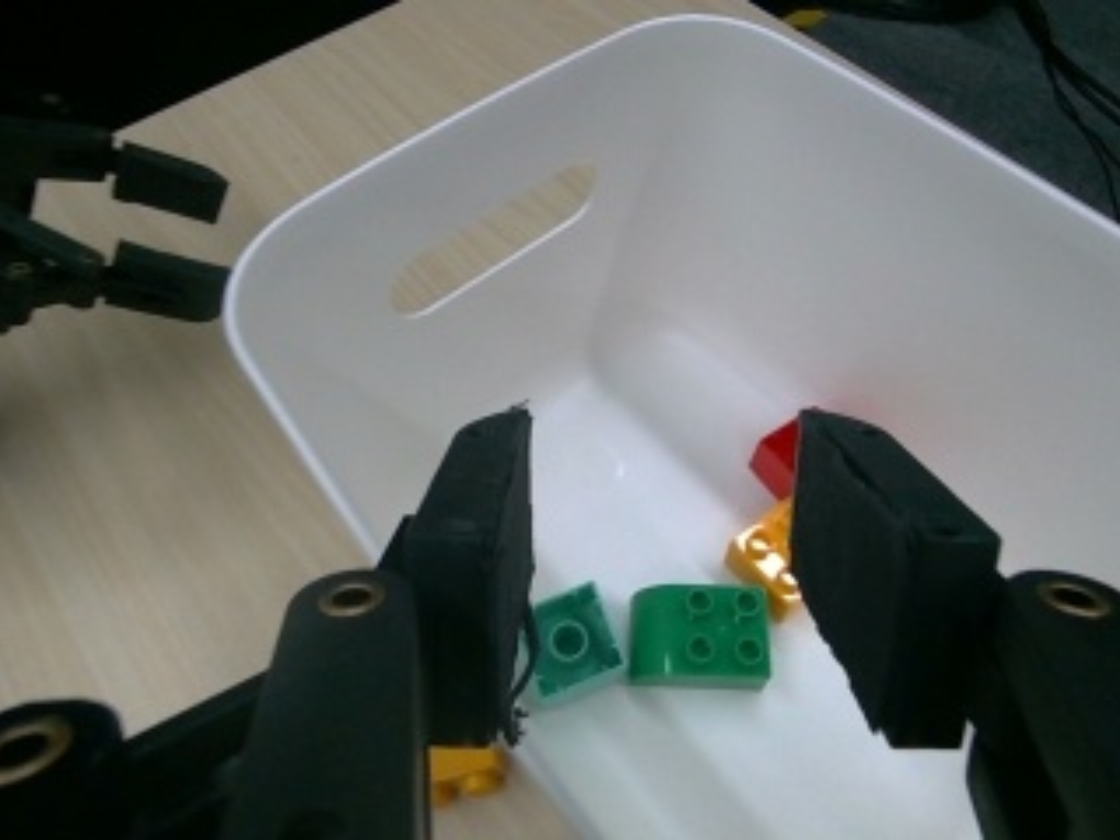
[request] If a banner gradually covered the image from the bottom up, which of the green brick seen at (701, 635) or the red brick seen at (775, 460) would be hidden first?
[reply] the green brick
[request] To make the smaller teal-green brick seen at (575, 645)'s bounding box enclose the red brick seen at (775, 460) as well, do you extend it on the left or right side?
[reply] right
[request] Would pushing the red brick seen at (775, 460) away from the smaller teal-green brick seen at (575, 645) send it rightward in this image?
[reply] yes
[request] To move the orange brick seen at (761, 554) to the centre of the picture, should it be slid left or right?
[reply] left
